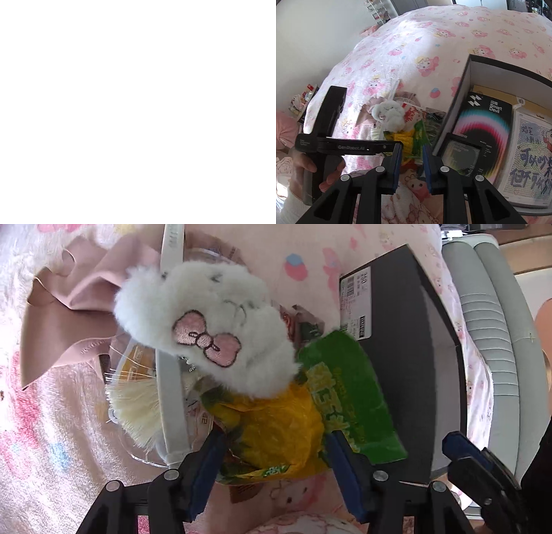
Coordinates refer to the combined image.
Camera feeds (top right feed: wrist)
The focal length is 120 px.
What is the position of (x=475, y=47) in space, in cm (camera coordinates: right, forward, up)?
(22.7, 34.0, 23.9)

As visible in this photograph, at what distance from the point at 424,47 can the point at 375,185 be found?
457 mm

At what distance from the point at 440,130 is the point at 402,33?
644mm

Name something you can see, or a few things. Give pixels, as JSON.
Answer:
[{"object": "shelf", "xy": [377, 10]}, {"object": "box", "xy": [463, 93]}]

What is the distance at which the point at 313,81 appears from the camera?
142.5cm

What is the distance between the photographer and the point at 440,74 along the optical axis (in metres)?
0.326

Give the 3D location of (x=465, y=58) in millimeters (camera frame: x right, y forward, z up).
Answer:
(167, 326, 174)

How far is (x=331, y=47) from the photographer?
1.447 metres

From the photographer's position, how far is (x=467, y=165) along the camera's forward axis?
0.508 ft

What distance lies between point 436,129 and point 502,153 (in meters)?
0.142

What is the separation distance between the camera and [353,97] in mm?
408

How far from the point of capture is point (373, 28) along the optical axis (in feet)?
5.311

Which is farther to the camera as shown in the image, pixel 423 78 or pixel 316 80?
pixel 316 80

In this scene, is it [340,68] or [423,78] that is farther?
[340,68]

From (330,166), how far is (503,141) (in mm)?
279

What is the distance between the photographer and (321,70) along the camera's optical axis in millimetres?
1477

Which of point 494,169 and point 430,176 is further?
point 494,169

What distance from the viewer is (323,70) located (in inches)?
59.27
